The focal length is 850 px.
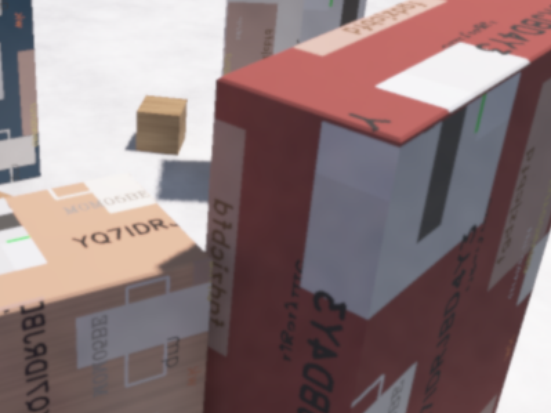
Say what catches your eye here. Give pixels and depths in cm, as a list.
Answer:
- block (160,125): 67.4 cm
- box (380,260): 23.0 cm

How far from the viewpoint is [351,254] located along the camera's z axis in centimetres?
23.4

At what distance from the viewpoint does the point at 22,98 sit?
596 mm

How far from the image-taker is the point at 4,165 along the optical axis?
613 mm

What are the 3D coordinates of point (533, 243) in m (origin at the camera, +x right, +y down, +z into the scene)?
(0.101, 0.015, 0.359)

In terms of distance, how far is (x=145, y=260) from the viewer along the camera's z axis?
0.826 ft

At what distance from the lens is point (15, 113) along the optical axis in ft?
1.964

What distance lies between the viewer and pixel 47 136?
0.698 m

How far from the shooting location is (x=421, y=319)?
10.94 inches

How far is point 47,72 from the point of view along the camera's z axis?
821mm
